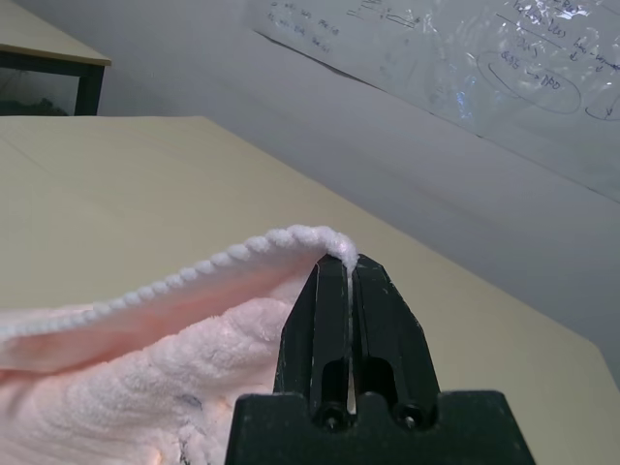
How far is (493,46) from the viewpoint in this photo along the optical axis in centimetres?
106.9

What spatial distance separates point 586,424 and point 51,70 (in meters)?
1.495

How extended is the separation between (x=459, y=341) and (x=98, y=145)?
2.392 feet

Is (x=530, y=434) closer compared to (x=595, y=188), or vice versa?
(x=530, y=434)

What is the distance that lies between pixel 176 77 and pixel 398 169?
1018 millimetres

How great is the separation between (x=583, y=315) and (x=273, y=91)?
1256 millimetres

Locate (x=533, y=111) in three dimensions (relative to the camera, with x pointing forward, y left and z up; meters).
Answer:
(1.062, -0.653, 0.345)

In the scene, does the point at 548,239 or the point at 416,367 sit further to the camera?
the point at 548,239

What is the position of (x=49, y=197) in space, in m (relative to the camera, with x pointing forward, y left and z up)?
(0.516, 0.343, 0.050)

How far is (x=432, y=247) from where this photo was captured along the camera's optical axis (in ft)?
4.174

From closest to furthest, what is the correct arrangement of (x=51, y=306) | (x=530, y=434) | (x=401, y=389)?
(x=401, y=389) < (x=51, y=306) < (x=530, y=434)

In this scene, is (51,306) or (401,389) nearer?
(401,389)

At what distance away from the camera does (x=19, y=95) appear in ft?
7.131

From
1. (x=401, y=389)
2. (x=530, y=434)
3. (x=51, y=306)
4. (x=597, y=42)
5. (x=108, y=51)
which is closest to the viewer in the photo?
(x=401, y=389)

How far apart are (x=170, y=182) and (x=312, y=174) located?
0.779 m

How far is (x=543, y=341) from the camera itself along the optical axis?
764 millimetres

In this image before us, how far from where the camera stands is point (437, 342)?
60.3 cm

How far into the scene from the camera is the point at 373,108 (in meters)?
1.257

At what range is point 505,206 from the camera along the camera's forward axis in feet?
3.769

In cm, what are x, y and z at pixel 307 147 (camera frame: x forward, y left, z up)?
(139.6, -1.9, 31.5)

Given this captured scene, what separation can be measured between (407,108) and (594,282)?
0.756 metres

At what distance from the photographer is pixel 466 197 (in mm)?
1191

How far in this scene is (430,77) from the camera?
3.805ft
